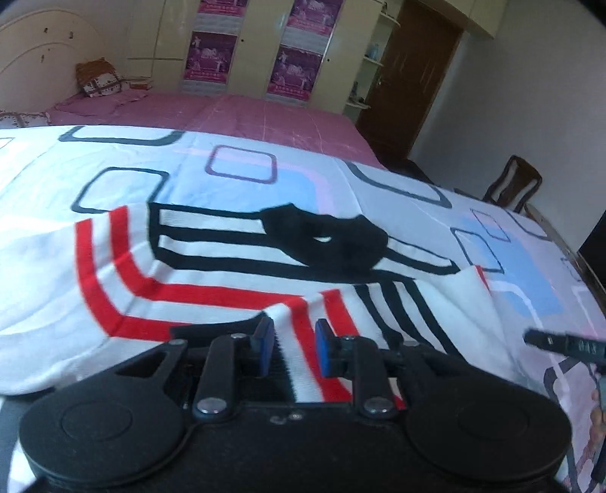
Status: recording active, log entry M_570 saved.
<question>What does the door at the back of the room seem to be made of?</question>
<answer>Brown wood, by the look of it</answer>
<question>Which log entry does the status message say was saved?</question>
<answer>M_570</answer>
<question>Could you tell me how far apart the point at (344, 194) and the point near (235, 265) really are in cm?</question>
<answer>About 22.6 centimeters.</answer>
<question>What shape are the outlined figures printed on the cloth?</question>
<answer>They are rectangles with rounded corners.</answer>
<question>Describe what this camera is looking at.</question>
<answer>A striped knitted garment lies partly folded on a patterned cloth, with dark gripper parts in the foreground and part of another dark device at the right edge. Behind it are a bed with a pink cover, pale cupboards with posters on them, a brown door and a chair.</answer>
